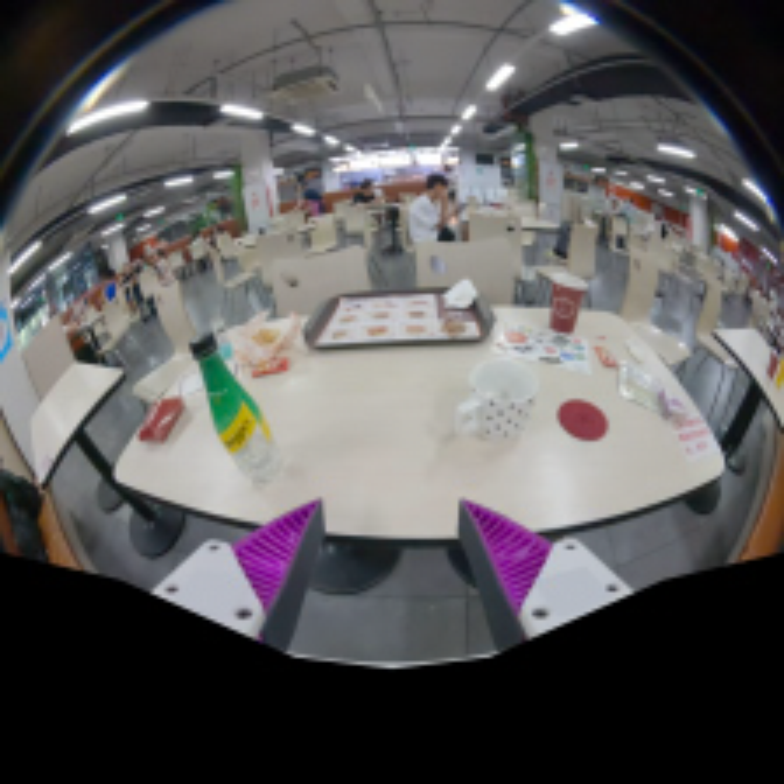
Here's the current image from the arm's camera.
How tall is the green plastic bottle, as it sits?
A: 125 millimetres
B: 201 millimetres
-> B
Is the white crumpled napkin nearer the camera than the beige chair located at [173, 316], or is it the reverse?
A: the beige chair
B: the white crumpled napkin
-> B
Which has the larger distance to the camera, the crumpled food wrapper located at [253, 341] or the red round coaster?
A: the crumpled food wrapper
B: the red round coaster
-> A
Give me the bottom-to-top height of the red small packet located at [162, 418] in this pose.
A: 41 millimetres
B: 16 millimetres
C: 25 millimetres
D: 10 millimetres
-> A
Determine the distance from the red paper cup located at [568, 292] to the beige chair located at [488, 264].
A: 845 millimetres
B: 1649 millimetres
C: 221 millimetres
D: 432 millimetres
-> D
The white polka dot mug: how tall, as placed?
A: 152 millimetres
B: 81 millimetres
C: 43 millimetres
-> B
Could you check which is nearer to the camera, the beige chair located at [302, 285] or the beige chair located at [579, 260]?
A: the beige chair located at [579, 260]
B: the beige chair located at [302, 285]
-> B
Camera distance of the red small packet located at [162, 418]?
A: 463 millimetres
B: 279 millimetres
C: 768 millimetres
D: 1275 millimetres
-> A
